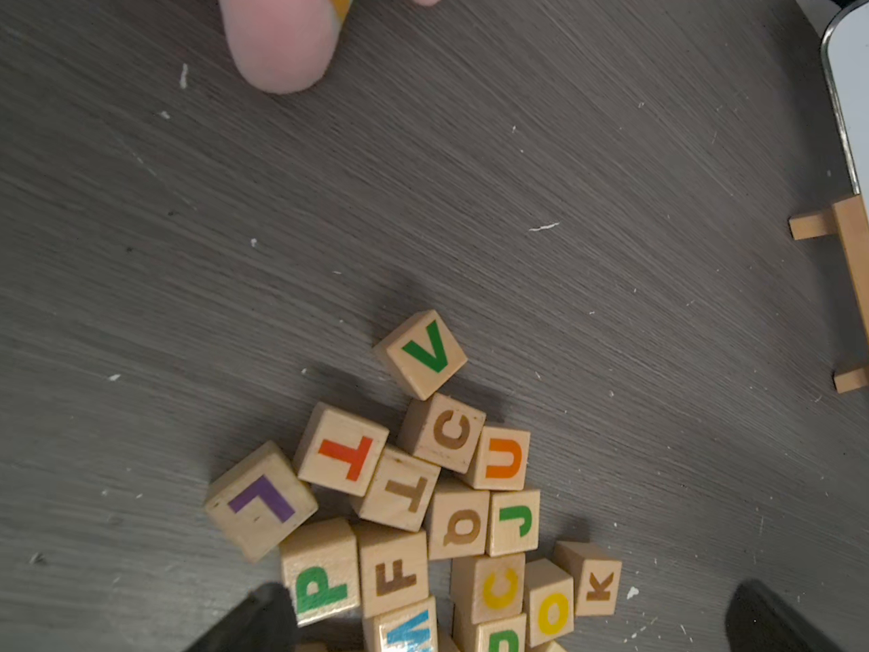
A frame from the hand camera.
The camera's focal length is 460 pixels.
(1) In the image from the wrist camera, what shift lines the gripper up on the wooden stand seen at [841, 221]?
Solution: 29.1 centimeters right and 0.8 centimeters up should do it.
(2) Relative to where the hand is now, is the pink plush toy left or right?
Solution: I'm going with left.
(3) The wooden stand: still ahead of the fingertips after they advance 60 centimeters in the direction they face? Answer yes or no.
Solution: No.
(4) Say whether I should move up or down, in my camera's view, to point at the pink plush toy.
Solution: Up, toward the pink plush toy.
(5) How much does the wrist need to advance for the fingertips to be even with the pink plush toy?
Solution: The pink plush toy: 13.8 centimeters.
